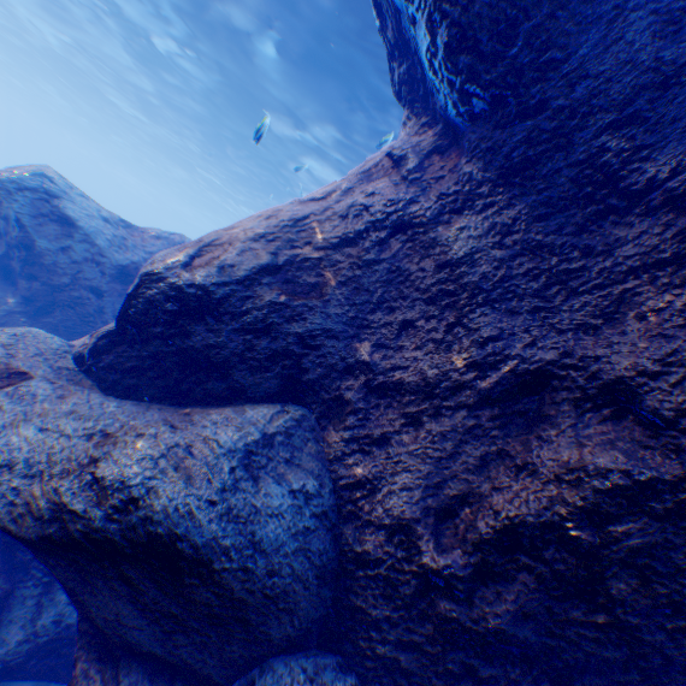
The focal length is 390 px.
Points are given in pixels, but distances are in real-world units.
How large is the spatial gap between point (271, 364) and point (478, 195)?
259 centimetres

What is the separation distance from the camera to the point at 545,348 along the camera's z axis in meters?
3.06

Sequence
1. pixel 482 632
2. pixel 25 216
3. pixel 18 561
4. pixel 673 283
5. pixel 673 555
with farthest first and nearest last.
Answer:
pixel 25 216 → pixel 18 561 → pixel 482 632 → pixel 673 283 → pixel 673 555

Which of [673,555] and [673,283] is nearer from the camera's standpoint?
[673,555]

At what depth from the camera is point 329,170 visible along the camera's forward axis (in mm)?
18981

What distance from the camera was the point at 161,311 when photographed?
384 cm

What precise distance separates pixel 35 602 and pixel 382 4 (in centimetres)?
752

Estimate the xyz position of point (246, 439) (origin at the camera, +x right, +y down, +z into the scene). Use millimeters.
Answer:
(-827, 827, 3386)

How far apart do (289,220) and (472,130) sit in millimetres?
2074

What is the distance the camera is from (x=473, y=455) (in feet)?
10.5

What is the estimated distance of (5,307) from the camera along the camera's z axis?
24.6ft

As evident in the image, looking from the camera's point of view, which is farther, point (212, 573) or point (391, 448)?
point (391, 448)

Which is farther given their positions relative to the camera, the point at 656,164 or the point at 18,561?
the point at 18,561

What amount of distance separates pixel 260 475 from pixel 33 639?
356 cm

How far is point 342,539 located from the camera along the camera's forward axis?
3.40 meters

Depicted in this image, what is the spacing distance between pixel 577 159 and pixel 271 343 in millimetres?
3121

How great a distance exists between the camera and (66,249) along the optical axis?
22.6 ft

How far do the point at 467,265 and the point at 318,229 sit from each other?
64.9 inches

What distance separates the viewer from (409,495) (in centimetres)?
330

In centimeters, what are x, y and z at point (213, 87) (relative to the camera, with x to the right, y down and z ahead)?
(-588, -1171, 1739)

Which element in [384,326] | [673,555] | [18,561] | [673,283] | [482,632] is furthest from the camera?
[18,561]

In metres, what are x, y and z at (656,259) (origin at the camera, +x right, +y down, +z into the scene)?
(2.24, -0.60, 2.64)

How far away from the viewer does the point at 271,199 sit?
1158 inches
